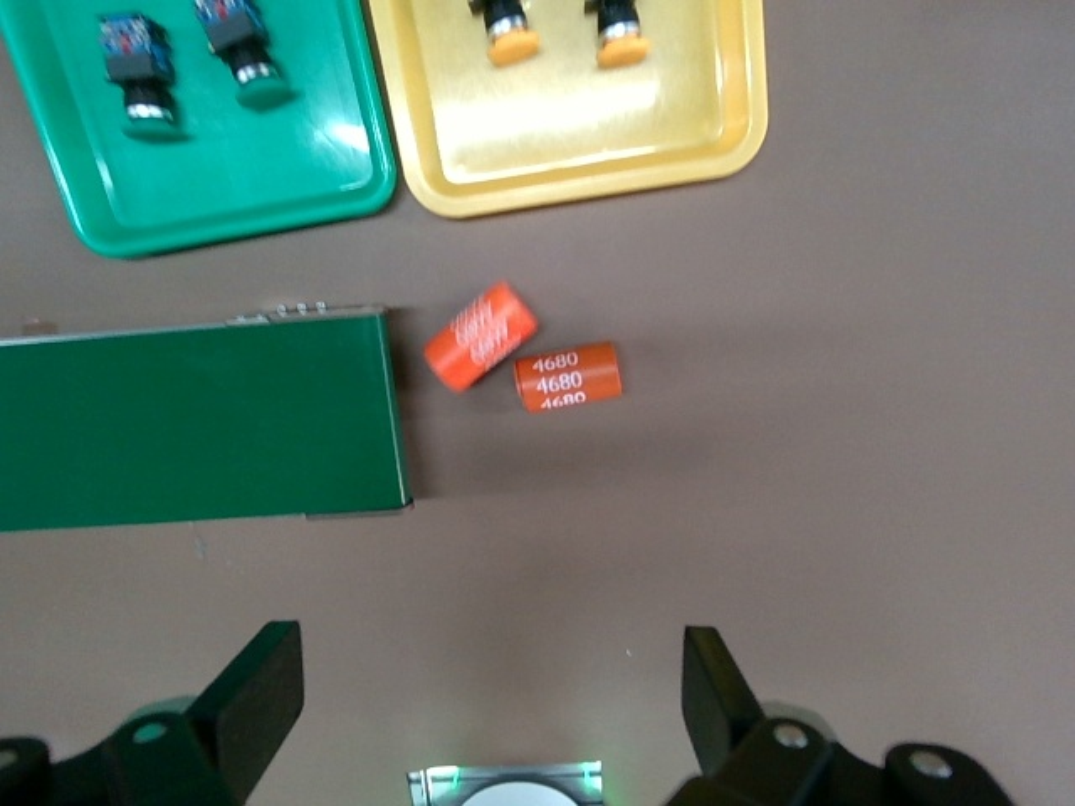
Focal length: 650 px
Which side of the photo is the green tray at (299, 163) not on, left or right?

right

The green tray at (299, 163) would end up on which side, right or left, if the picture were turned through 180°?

right

